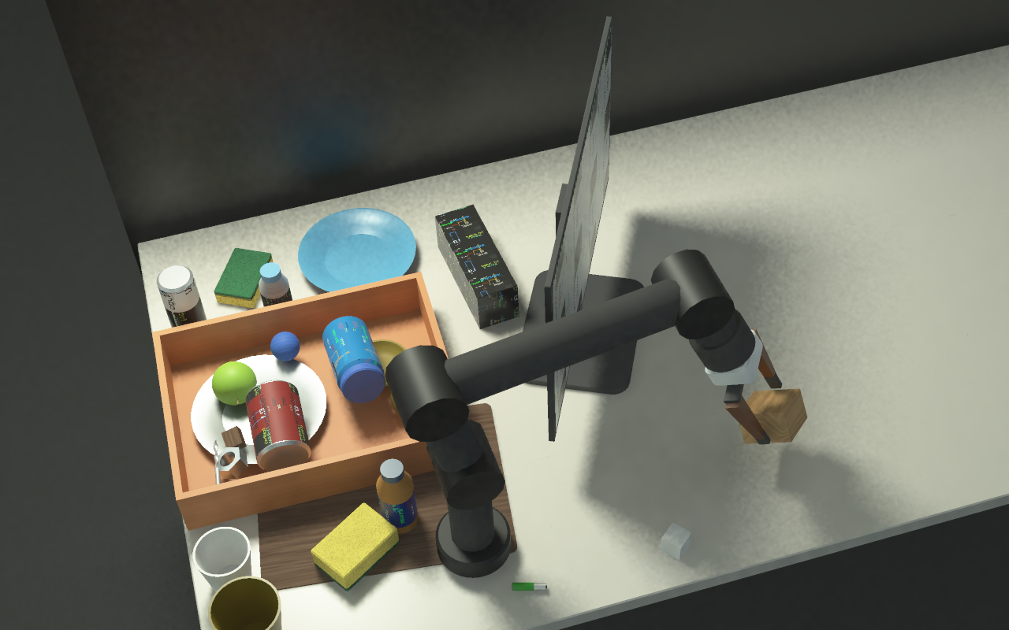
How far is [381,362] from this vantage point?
2118 mm

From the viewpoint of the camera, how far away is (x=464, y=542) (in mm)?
1857

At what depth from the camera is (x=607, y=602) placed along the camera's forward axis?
1.860m

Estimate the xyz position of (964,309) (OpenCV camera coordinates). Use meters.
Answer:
(0.687, -0.009, 2.152)

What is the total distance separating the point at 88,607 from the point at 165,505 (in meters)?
0.255

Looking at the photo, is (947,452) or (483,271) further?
(483,271)

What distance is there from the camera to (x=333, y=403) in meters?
2.078

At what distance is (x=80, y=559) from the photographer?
284.8 centimetres

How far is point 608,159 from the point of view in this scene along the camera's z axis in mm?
2201

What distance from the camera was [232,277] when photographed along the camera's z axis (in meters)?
2.216

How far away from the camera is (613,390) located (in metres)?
2.069

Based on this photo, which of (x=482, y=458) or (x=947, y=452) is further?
(x=947, y=452)

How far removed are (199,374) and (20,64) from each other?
206.0 centimetres

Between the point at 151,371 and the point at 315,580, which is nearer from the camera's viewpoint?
the point at 315,580

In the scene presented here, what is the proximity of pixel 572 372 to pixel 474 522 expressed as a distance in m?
0.352

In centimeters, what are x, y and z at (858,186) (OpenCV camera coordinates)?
(57.2, -20.8, 232.6)

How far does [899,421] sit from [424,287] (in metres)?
0.705
